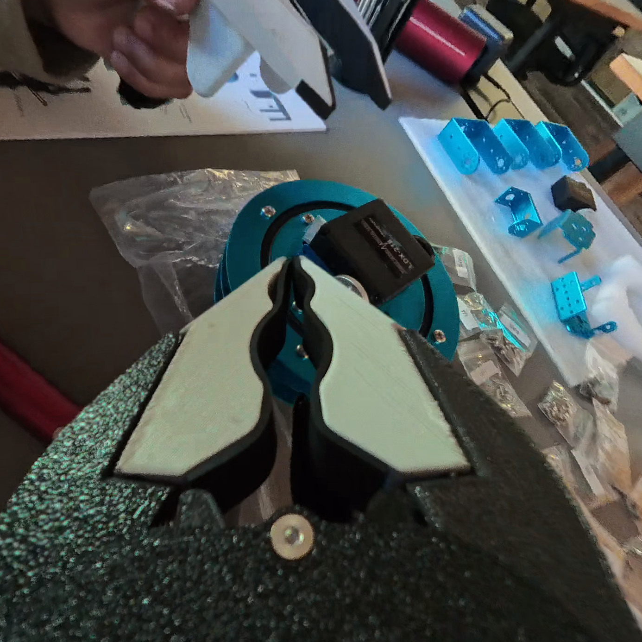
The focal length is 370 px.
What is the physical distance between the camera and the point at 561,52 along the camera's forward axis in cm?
189.5

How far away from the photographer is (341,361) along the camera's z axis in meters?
0.087

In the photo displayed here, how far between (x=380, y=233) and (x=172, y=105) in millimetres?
235

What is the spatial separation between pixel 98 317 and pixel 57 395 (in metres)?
0.048

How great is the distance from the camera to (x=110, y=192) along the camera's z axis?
0.226 meters

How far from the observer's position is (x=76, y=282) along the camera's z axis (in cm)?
19.5

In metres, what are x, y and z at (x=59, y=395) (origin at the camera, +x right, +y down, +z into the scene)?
(-0.117, 0.033, 0.160)

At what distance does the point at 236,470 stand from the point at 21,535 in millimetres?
33

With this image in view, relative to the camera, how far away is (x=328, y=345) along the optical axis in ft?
0.312

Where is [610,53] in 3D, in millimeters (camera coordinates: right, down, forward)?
(2502, -2344, 3299)

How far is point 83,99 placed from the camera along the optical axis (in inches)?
9.81

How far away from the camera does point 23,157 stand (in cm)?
21.2

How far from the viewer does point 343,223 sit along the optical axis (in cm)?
15.4

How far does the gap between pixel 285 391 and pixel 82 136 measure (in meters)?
0.225

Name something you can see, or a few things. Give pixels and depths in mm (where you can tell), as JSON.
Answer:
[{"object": "printed sheet", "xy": [121, 113]}, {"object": "servo", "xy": [377, 246], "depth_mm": 157}]
